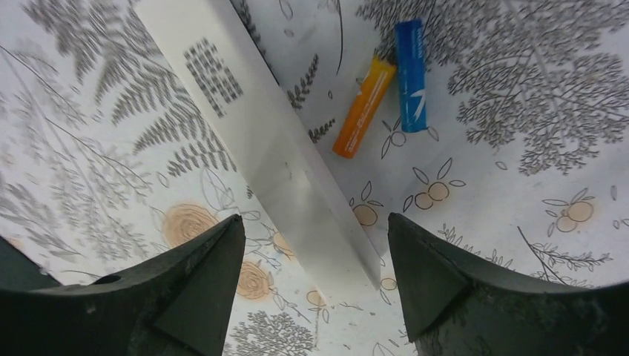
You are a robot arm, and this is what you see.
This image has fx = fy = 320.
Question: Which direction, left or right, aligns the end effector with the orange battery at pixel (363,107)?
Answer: right

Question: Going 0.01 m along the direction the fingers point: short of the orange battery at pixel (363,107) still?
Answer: yes

